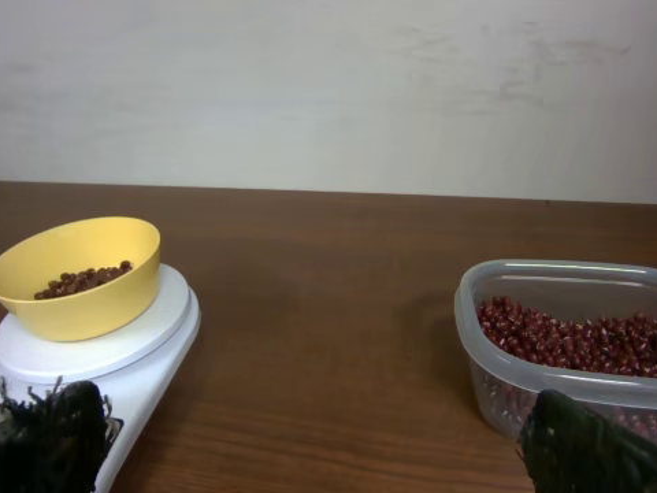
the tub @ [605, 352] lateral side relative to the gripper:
right
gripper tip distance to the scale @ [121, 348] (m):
0.26
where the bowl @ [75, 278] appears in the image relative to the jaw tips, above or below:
above
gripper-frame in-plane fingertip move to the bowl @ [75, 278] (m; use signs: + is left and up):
(0.20, -0.11)
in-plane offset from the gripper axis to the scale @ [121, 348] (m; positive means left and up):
(0.14, -0.12)
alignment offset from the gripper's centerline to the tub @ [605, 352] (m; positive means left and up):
(-0.19, -0.12)
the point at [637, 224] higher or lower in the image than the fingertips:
higher
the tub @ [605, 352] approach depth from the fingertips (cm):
17
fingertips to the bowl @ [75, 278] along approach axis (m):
0.25
